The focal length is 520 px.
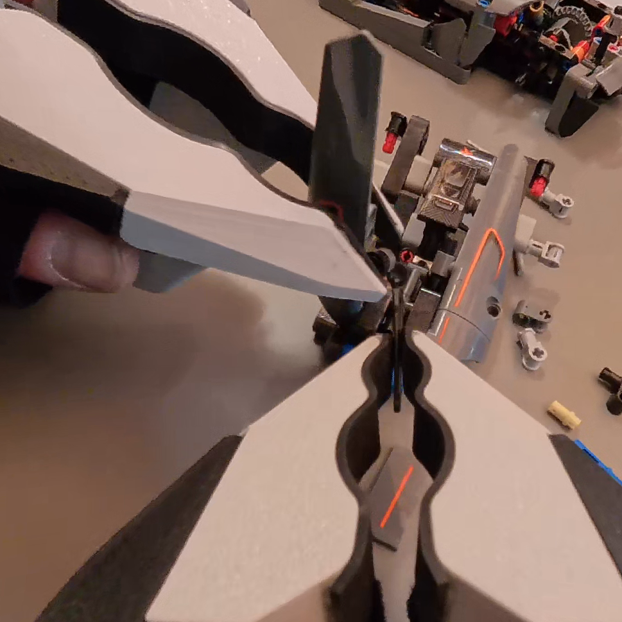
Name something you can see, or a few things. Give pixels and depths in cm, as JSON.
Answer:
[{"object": "grey sub-assembly", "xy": [466, 249], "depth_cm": 18.5}]

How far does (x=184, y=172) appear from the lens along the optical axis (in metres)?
0.118

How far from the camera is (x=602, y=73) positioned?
263mm

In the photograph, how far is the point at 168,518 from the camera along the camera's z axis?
0.078 metres

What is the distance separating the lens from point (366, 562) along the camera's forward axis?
68mm

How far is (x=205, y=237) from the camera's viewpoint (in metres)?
0.118

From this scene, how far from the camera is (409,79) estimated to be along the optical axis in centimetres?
30.2

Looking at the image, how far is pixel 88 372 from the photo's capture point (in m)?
0.188

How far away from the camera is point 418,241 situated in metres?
0.191
